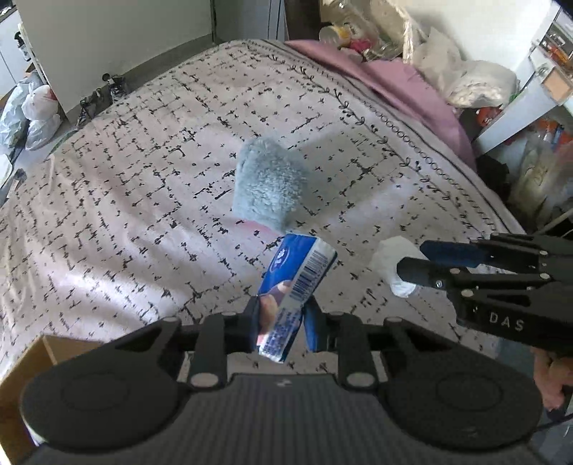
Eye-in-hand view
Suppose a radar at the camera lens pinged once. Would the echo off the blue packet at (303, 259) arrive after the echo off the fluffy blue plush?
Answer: No.
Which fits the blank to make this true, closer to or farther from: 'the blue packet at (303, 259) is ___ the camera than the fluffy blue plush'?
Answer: Closer to.
